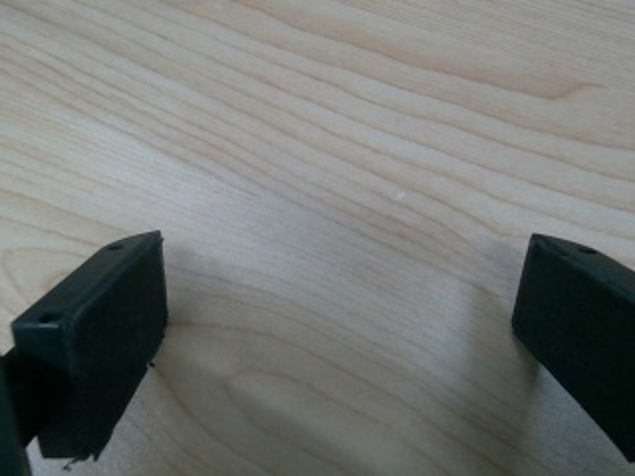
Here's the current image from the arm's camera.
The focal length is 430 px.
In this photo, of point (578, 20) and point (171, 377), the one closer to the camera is point (171, 377).
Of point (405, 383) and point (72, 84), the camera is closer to point (405, 383).
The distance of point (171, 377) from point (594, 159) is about 0.13 meters.
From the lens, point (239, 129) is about 0.13 meters away.
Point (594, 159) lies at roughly 0.13 meters from the camera.
